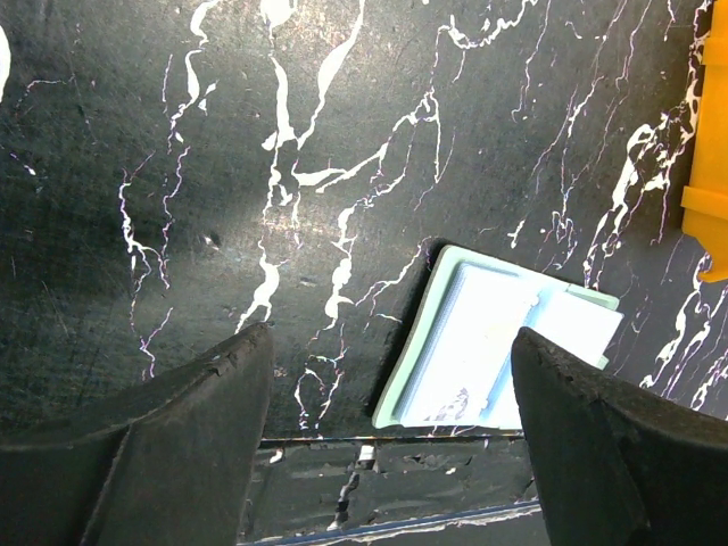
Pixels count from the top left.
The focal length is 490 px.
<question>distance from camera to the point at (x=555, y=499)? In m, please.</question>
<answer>0.106 m</answer>
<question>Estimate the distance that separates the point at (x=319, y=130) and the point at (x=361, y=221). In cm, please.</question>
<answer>4.4 cm</answer>
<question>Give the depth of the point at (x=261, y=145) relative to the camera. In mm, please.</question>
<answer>188 mm</answer>
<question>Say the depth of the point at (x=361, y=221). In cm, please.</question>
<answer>21.8 cm</answer>
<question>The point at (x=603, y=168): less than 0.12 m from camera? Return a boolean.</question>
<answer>false</answer>
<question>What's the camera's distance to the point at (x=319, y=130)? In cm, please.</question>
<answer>19.5 cm</answer>
